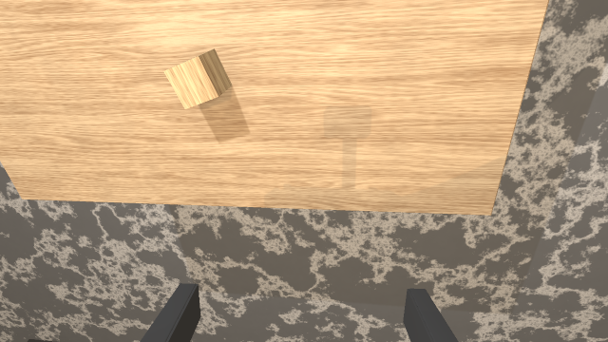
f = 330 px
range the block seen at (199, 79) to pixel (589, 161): 118.6 cm
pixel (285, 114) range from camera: 41.9 cm
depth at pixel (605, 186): 104.6 cm
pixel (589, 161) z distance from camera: 101.3 cm
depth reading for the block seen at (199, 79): 36.3 cm
